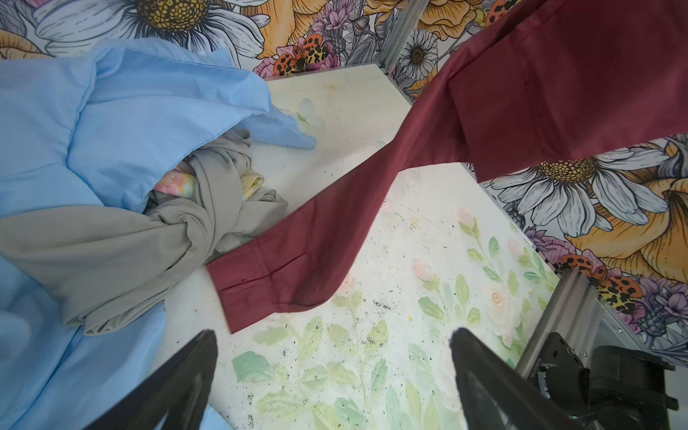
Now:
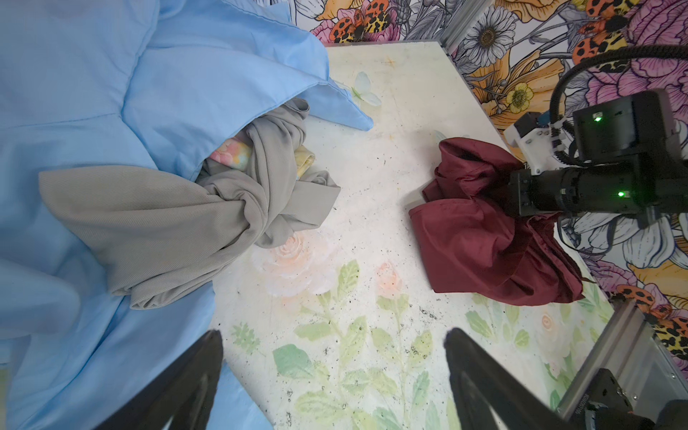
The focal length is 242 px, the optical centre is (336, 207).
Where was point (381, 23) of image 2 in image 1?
[319, 54]
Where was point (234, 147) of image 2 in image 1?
[179, 179]
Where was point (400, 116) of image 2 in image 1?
[344, 132]
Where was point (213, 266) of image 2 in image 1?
[163, 285]
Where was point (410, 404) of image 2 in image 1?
[370, 391]
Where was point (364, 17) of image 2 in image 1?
[302, 51]
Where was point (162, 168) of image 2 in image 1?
[108, 204]
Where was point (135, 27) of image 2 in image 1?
[76, 88]
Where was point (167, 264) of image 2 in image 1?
[117, 289]
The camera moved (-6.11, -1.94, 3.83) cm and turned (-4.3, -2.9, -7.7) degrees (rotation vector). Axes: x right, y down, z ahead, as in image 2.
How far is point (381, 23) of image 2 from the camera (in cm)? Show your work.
Match in image 1: (319, 54)
Lens distortion: small, but non-square pixels can throw off triangulation
Estimated depth ≈ 54.4 cm
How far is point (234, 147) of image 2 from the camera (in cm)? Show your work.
Match in image 1: (179, 179)
Lens distortion: small
Corrected for the turn = (179, 179) rotated by (4.3, 2.9, 7.7) degrees = (200, 142)
Parallax in x = 200 − 234 = -34 px
Pixels from centre = 200 − 336 = -136 px
Depth = (focal length × move right − pixels from centre × move ahead) / parallax = (242 × (-6.11) − (-136) × 3.83) / (-34) = (-1478.62 − (-520.88)) / (-34) = -957.74 / (-34) = 28.2 cm
